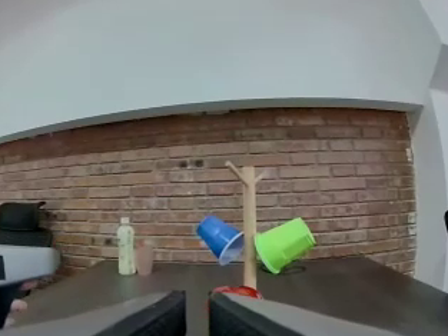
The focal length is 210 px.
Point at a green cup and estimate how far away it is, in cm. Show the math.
Location: (281, 245)
Opposite edges: (260, 258), (307, 227)
Span in pixels = √((307 − 260)² + (258 − 227)²) = 56 px
Physical span ≈ 8.4 cm
Distance from the camera = focal length × physical span ÷ span in pixels = 210 × 8.4 ÷ 56 = 31.5 cm
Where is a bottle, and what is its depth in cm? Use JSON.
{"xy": [125, 232], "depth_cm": 78.9}
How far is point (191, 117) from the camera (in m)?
0.980
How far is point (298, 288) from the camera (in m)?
0.588
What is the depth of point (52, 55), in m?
0.991
